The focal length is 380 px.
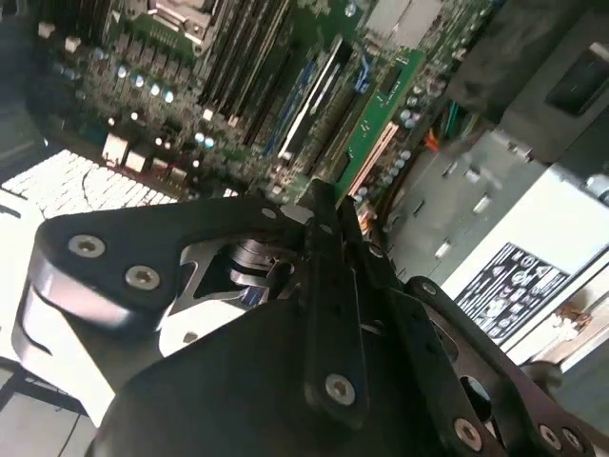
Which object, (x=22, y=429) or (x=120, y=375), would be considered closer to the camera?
(x=120, y=375)

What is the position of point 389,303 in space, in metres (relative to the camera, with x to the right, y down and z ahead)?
(0.023, 0.020, 0.099)

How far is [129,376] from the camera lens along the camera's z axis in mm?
67

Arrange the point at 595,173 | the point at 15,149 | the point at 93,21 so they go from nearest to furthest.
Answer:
the point at 595,173 < the point at 15,149 < the point at 93,21

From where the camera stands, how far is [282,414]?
2.52 inches

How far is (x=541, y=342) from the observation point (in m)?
0.47

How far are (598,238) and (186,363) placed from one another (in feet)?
0.80

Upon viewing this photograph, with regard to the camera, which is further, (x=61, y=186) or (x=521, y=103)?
(x=61, y=186)

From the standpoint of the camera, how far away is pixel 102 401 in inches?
2.61

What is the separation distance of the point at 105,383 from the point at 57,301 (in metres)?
0.02

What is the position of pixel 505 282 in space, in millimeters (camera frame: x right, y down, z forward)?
(125, 35, 232)

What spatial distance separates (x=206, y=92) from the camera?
316 mm

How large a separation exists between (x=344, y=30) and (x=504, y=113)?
149mm

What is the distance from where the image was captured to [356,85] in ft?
0.99

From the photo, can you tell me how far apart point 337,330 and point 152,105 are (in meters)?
0.31

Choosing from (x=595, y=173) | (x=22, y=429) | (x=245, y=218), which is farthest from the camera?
(x=22, y=429)

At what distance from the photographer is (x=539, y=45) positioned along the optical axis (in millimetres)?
209

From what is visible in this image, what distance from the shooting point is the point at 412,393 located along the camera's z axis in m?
0.08

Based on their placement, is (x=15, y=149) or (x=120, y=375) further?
(x=15, y=149)

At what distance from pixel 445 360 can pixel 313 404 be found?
38mm

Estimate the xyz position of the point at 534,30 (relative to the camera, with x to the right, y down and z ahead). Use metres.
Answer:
(0.135, -0.114, 0.218)

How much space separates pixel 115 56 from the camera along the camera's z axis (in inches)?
12.13

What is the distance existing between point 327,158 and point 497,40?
0.518ft
